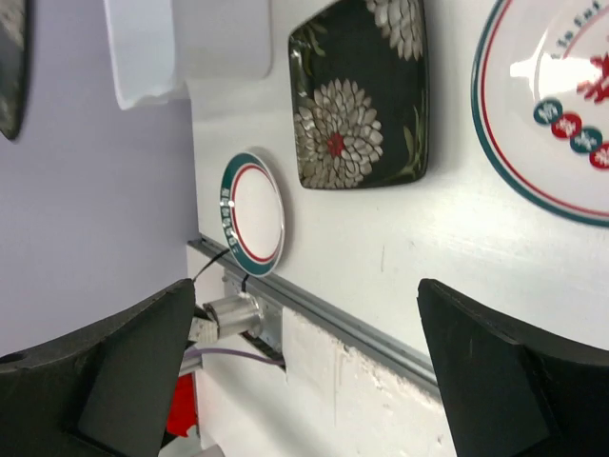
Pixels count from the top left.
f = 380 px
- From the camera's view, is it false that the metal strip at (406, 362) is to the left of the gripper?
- yes
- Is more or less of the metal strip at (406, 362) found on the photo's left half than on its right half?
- less
